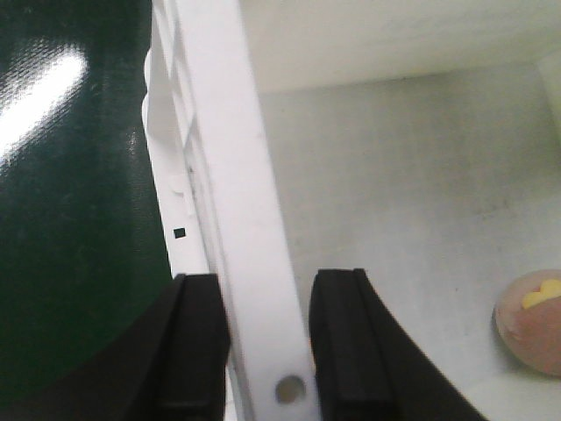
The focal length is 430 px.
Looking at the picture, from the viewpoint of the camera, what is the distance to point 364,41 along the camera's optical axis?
0.271m

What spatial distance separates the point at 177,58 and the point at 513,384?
36.1 centimetres

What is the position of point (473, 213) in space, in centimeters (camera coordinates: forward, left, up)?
(37.3, -17.4, -1.9)

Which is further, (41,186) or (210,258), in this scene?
(41,186)

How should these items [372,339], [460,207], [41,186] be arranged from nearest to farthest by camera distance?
1. [372,339]
2. [41,186]
3. [460,207]

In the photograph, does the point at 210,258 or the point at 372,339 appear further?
the point at 210,258

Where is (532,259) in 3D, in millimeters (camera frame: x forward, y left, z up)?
(384, -230, -60)

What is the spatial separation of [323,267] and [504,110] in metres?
0.241

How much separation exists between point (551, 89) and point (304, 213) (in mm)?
287

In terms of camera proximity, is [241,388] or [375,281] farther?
[375,281]

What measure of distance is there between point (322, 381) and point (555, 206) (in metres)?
0.411

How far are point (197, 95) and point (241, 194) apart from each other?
1.03 inches

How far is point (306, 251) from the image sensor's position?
331mm

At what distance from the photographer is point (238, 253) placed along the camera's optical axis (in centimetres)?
9.5

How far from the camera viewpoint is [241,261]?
9.5 cm

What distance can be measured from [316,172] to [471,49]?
0.150 m

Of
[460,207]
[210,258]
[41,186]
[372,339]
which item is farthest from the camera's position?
[460,207]

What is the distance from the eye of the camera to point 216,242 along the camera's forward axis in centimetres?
9.8

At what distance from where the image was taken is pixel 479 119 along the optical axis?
1.307 ft

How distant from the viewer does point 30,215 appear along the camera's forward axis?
29.7cm

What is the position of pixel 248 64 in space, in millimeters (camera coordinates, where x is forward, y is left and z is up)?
(110, 6, 32)

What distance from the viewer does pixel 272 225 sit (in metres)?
0.099

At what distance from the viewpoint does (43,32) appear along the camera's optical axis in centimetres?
33.4
